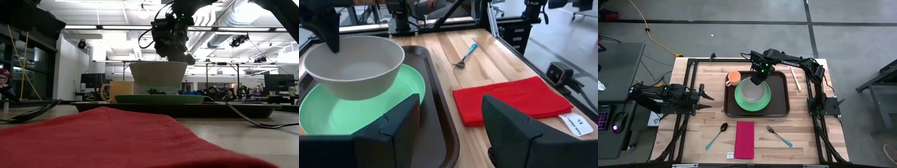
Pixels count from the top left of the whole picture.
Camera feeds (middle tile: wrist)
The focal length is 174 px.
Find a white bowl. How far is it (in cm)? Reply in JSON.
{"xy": [353, 66], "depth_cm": 37.0}
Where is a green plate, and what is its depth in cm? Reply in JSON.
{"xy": [346, 115], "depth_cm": 36.8}
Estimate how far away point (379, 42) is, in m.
0.38
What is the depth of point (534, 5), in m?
0.81
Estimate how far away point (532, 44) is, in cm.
300.1
